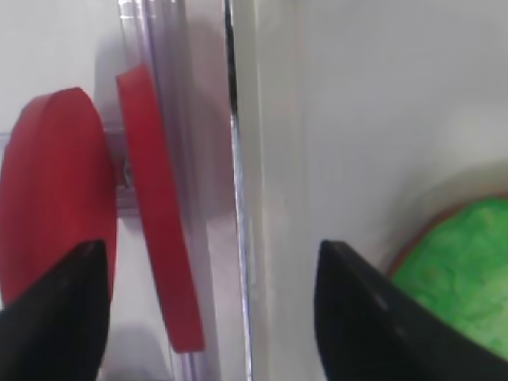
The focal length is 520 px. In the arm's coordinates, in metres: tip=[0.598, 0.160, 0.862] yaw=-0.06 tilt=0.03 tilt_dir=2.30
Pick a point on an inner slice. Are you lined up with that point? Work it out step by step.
Inner slice: at (161, 218)
Where the gripper would land: (214, 145)
Gap right in the picture ~ -0.012 m
Gap up in the picture ~ 0.013 m, after correcting for the viewing angle (in raw pixels, the point is below the landing spot)
Picture right, in the arm's axes = (cos(yaw), sin(yaw)) = (cos(-0.06), sin(-0.06)) = (0.998, -0.060)
Picture up, in the arm's axes = (-sin(yaw), cos(yaw)) = (0.060, 0.998)
Move = gap right * picture right + gap up * picture up = -0.012 * (0.998, -0.060) + 0.013 * (0.060, 0.998) = (-0.011, 0.014) m
Target = tip + move = (0.598, 0.160) + (-0.011, 0.014) = (0.587, 0.174) m
Distance to move = sqrt((-0.011)**2 + 0.014**2) = 0.018 m
Lined up (within 0.02 m)? 0.018 < 0.02, so yes
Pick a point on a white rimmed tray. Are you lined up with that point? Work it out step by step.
White rimmed tray: at (314, 70)
Where the gripper would land: (214, 145)
Gap right in the picture ~ 0.034 m
Gap up in the picture ~ 0.028 m
Picture right, in the arm's axes = (cos(yaw), sin(yaw)) = (cos(-0.06), sin(-0.06)) = (0.998, -0.060)
Picture up, in the arm's axes = (-sin(yaw), cos(yaw)) = (0.060, 0.998)
Move = gap right * picture right + gap up * picture up = 0.034 * (0.998, -0.060) + 0.028 * (0.060, 0.998) = (0.036, 0.026) m
Target = tip + move = (0.598, 0.160) + (0.036, 0.026) = (0.634, 0.186) m
Distance to move = sqrt(0.036**2 + 0.026**2) = 0.044 m
Lined up (within 0.02 m)? 0.044 >= 0.02, so no
